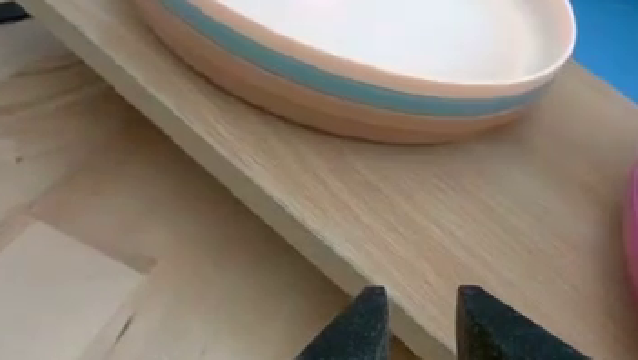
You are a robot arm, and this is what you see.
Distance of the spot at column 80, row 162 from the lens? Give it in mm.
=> 219
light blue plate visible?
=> yes
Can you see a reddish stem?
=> no
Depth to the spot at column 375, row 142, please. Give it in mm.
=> 204
